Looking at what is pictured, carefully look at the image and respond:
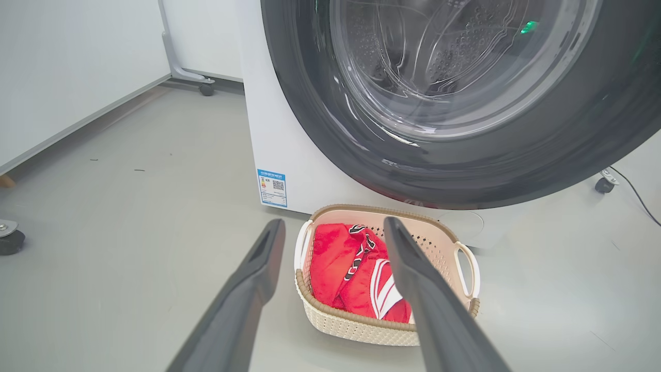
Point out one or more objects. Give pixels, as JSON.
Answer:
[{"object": "washing machine door", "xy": [594, 144]}]

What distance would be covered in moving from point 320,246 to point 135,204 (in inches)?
17.11

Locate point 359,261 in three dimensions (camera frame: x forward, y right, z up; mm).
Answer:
(461, 50, -116)

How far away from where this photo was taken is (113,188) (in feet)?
1.857

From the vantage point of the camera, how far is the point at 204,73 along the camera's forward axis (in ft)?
3.424

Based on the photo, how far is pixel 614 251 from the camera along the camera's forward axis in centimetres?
72.8

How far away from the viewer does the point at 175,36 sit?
96.4 centimetres

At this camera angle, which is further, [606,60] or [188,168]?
[188,168]

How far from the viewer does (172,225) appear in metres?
0.548

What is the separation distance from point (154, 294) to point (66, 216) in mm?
263

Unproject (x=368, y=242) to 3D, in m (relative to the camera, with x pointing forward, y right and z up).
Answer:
(0.478, 0.070, -0.084)

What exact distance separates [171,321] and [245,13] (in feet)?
1.676

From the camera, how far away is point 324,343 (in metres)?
0.471

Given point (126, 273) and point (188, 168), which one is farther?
point (188, 168)

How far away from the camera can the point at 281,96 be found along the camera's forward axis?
43.5 centimetres

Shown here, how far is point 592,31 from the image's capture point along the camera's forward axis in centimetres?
28.4

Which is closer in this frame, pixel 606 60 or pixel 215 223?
pixel 606 60

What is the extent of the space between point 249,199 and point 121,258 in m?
0.290
